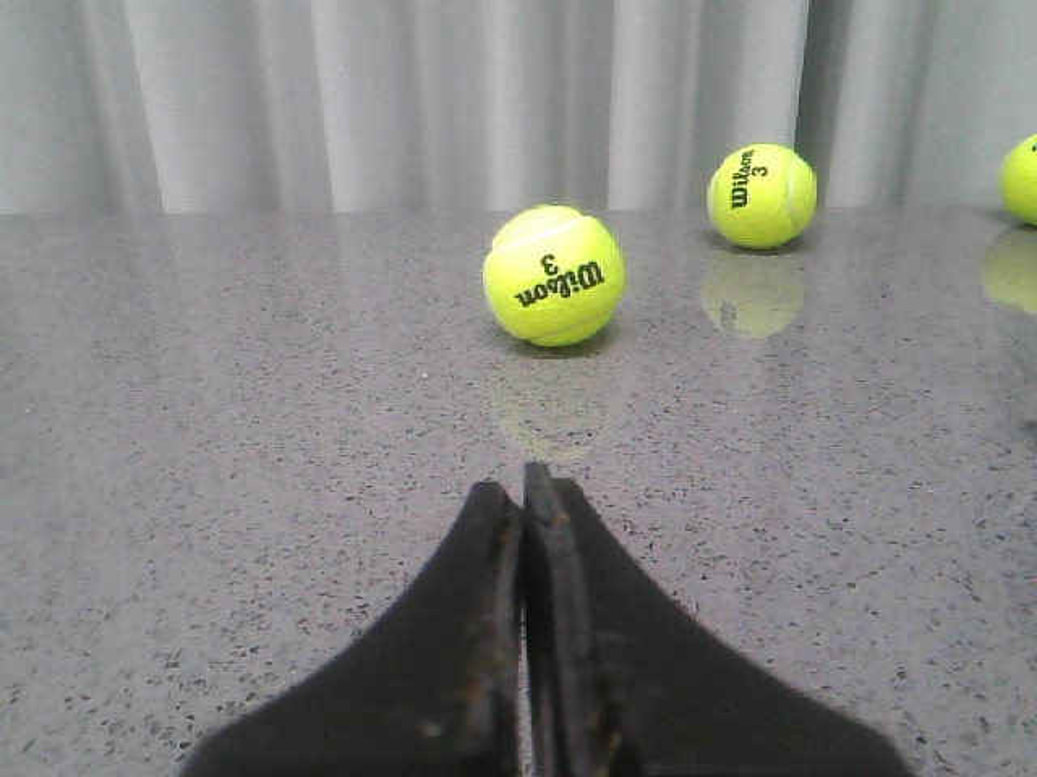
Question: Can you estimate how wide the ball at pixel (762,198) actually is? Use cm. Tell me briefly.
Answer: Measured across, the ball at pixel (762,198) comes to 6.6 cm.

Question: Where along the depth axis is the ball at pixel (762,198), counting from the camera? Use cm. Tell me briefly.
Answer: The ball at pixel (762,198) has a depth from the camera of 49.1 cm.

